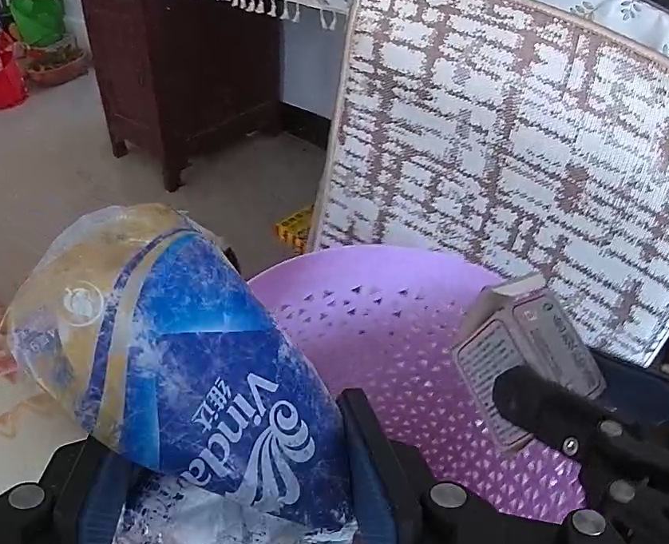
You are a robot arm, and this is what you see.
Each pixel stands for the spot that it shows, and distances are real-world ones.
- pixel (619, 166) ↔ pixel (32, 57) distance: 112 inches.
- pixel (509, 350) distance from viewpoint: 6 inches.
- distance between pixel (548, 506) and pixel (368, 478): 8 inches.
